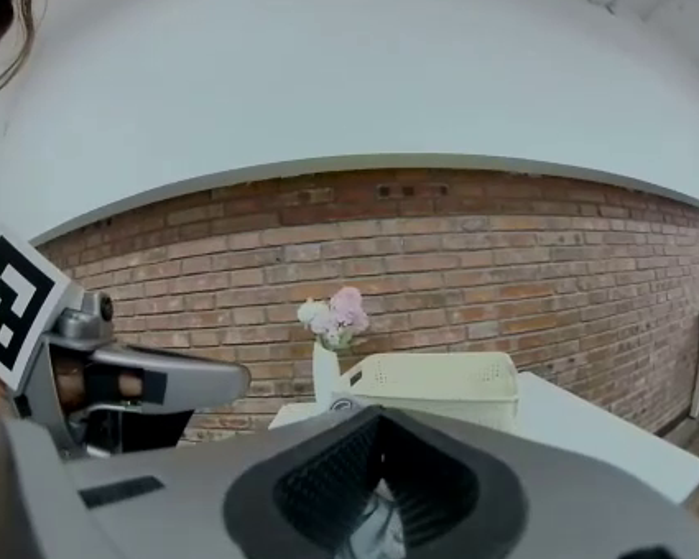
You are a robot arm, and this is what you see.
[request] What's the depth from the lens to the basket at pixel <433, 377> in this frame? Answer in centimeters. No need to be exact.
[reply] About 58 cm
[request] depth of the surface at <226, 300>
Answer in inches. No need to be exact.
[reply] About 30 in
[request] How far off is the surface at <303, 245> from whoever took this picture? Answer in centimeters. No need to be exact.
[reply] About 74 cm
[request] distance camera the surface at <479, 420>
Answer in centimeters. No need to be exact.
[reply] About 32 cm
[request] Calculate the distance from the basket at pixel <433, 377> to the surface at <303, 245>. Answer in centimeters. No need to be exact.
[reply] About 52 cm
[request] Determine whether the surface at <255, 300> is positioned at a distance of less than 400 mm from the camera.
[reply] No
